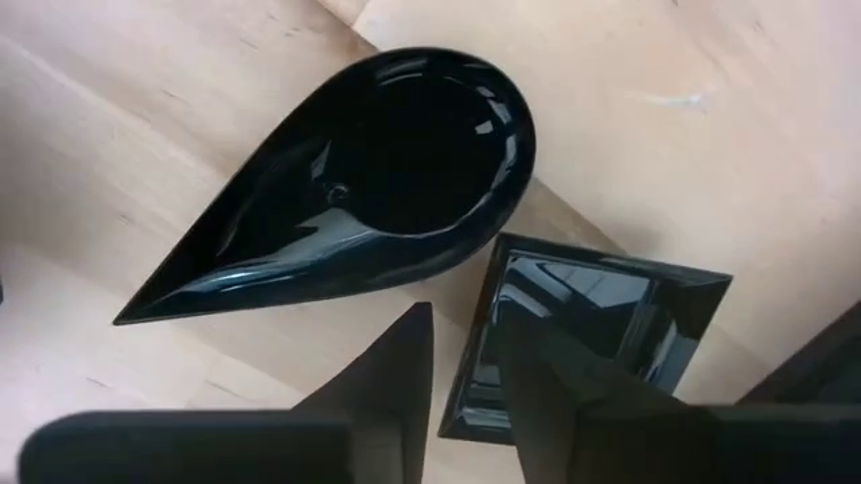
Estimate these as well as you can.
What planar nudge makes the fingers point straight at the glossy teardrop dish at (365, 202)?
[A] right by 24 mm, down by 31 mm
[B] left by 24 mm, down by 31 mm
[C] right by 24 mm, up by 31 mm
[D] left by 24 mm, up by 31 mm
D
